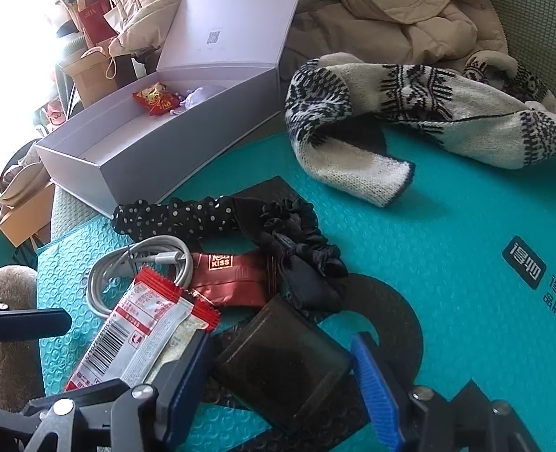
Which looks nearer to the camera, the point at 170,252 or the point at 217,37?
the point at 170,252

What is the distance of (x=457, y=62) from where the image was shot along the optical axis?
33.3cm

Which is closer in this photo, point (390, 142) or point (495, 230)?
point (495, 230)

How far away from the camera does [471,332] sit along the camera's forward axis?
12.9 cm

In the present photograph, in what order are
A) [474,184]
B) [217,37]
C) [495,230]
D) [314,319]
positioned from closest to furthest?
1. [314,319]
2. [495,230]
3. [474,184]
4. [217,37]

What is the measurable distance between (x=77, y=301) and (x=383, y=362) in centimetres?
19.8

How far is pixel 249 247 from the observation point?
18.6cm

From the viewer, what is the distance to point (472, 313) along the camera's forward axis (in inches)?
5.40

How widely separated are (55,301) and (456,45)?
1.913ft

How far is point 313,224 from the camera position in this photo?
0.179 meters

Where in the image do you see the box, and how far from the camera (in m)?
(182,143), 0.224 m

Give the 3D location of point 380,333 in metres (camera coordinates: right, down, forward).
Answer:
(0.055, 0.056, 0.138)

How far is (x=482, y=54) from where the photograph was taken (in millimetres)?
284

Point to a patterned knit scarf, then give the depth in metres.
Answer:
[437,119], 0.245 metres

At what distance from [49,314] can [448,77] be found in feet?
1.273

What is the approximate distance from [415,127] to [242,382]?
268 millimetres

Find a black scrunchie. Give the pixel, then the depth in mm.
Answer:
(307, 264), 149 mm

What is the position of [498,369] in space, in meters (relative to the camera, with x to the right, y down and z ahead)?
(0.126, 0.076, 0.110)

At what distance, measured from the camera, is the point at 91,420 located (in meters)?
0.057

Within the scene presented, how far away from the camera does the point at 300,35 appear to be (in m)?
0.384
